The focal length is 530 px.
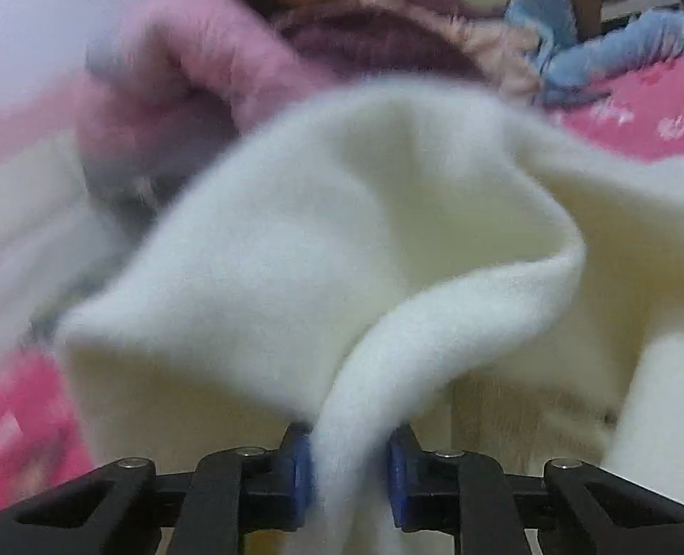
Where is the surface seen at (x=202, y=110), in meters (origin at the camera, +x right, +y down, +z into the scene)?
(-0.310, -0.374, 1.127)

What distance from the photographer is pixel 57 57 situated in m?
1.280

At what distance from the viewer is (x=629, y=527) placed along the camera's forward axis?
68 mm

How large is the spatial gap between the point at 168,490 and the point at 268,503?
17 millimetres

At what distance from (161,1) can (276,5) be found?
0.764 feet

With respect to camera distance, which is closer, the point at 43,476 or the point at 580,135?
the point at 43,476

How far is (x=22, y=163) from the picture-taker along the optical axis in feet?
3.673

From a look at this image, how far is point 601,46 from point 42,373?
1.240 meters

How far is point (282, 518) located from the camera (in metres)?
0.087

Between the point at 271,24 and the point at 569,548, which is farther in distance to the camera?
the point at 271,24

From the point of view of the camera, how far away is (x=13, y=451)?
1.955ft

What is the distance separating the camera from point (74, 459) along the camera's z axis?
1.703ft

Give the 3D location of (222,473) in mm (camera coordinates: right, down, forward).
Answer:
(-21, 33, 86)

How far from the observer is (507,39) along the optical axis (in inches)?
40.99

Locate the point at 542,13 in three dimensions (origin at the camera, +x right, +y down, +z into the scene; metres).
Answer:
(0.439, -0.589, 1.029)

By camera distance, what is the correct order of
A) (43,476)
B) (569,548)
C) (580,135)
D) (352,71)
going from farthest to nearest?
1. (352,71)
2. (580,135)
3. (43,476)
4. (569,548)

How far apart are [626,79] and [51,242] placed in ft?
4.196

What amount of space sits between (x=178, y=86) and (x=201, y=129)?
12.3 centimetres

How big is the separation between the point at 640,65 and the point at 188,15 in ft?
2.902

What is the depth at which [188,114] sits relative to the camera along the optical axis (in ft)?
3.662

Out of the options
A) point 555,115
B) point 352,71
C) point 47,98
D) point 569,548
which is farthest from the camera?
point 47,98

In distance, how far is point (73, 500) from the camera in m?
0.072
